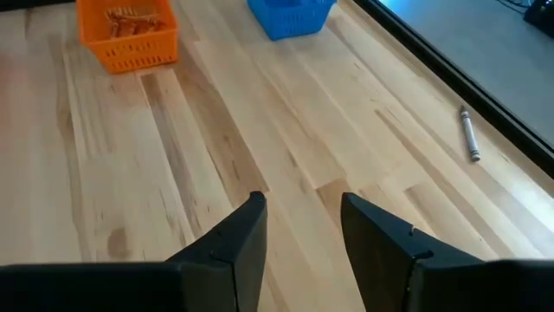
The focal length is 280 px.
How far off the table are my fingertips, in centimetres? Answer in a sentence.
I'd estimate 17.2 cm.
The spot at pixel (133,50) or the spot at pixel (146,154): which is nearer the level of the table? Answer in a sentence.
It's the spot at pixel (146,154).
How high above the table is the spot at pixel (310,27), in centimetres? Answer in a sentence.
It's 1.5 cm up.
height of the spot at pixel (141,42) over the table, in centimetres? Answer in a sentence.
It's 4.4 cm up.
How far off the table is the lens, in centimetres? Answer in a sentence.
It's 27.2 cm up.
